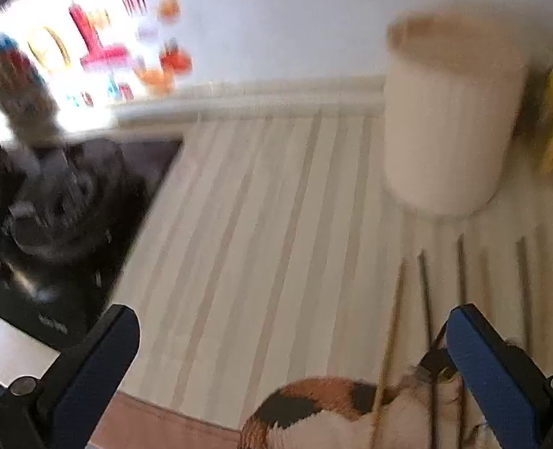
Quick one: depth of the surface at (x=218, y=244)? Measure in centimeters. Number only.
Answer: 41.6
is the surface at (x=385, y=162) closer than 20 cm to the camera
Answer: no
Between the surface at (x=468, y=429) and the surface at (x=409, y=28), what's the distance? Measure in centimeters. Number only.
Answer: 34.8
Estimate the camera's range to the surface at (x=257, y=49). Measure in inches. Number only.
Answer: 18.2
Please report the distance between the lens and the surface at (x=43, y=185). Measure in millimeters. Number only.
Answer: 511
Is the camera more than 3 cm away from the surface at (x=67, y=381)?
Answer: yes
